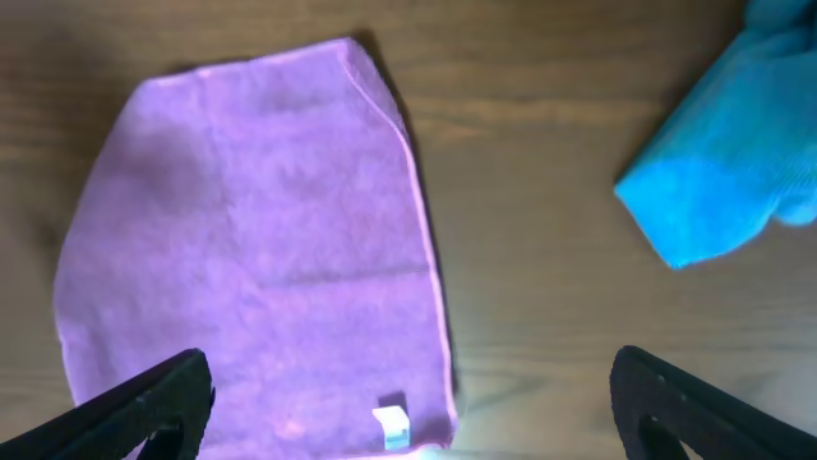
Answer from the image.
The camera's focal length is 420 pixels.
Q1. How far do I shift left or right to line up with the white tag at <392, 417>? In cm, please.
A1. 1.0 left

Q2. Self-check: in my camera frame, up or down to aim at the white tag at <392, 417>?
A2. down

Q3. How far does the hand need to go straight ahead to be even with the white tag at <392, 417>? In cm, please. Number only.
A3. 15.4

